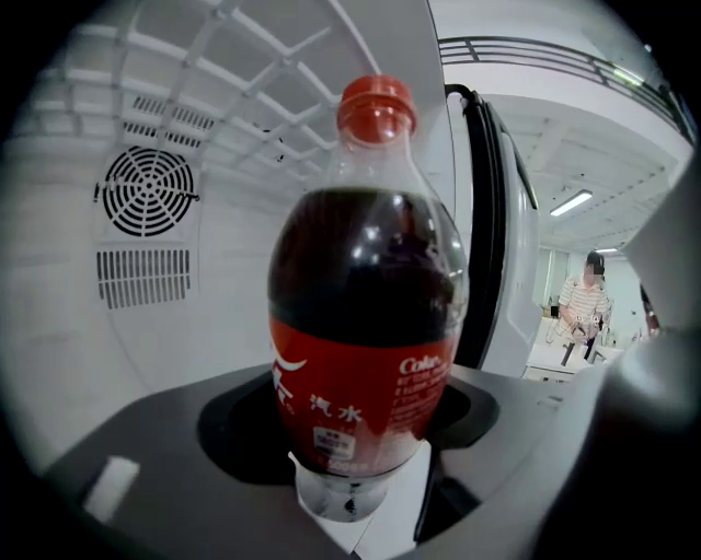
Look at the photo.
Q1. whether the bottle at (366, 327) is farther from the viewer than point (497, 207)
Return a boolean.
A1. False

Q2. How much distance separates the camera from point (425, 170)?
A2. 13.9 centimeters

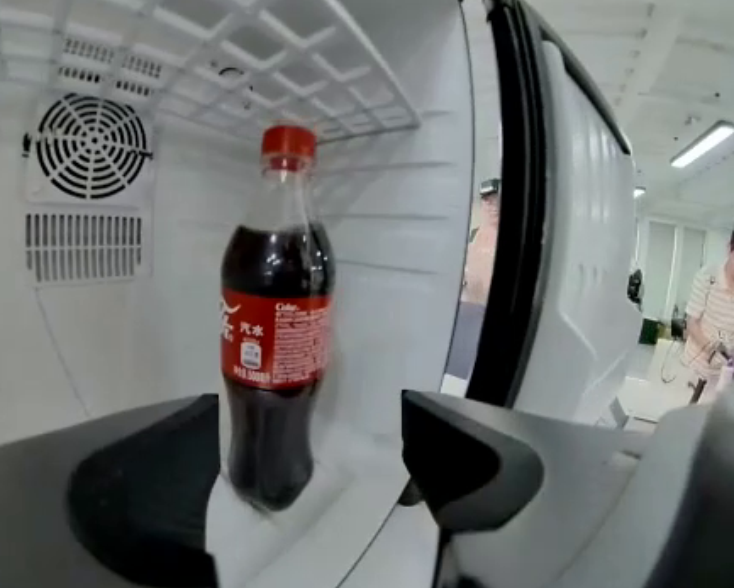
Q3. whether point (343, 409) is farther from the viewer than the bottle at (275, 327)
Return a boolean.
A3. True

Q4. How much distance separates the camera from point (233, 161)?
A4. 21.1 centimeters

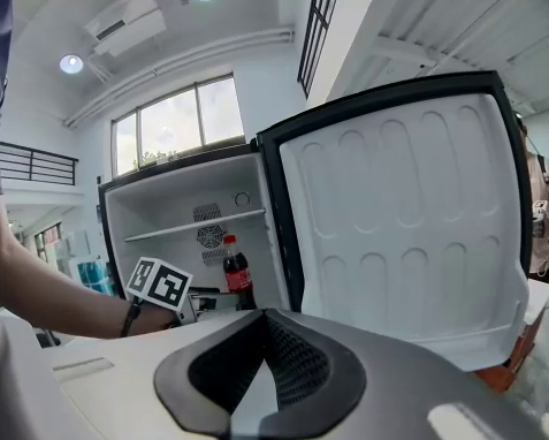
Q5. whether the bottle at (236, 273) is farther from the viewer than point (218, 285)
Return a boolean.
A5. False

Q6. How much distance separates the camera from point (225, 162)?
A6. 33.6 centimeters

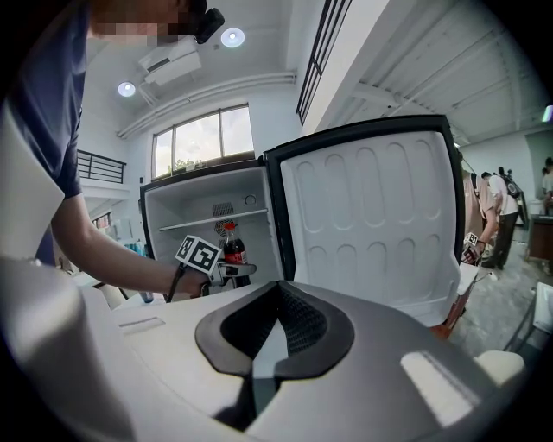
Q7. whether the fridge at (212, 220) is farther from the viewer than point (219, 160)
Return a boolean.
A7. False

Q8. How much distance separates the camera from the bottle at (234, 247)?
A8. 34.9 centimeters

